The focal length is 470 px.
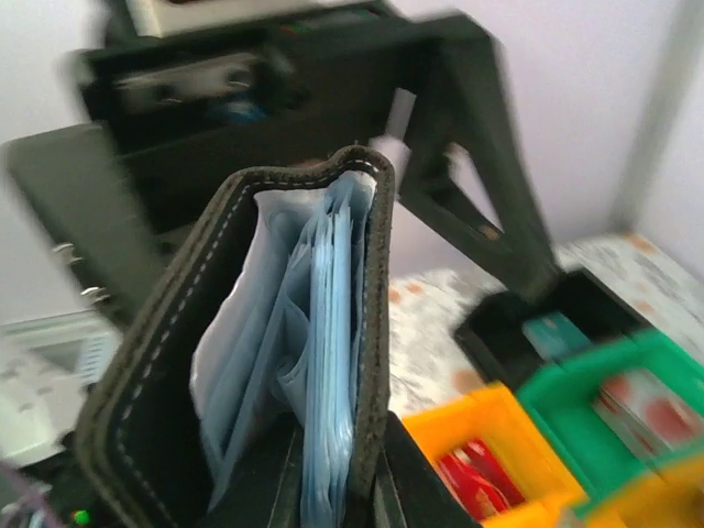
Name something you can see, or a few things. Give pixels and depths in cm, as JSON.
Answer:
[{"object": "black tray", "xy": [503, 314], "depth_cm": 59.2}, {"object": "teal card", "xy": [552, 332], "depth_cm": 59.4}]

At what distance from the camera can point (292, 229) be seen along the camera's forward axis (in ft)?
0.33

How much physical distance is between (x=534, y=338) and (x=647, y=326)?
0.400ft

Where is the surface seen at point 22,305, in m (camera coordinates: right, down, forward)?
(-0.476, 0.059, 0.657)

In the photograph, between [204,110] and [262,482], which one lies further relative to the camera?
[204,110]

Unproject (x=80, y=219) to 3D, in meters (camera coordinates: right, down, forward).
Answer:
(-0.057, -0.009, 0.097)

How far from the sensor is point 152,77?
4.84 inches

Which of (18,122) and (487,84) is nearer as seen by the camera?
(487,84)

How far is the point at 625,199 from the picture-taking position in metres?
0.77

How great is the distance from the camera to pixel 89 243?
9.6 cm

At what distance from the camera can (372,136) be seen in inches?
6.93

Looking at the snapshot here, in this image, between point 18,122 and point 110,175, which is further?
point 18,122

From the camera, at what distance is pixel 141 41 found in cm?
12.1

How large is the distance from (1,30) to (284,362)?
562 mm

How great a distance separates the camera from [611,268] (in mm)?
708

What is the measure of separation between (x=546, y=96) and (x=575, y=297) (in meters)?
0.27

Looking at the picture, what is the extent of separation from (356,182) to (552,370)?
1.469 feet

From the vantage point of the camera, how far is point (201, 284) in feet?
0.27
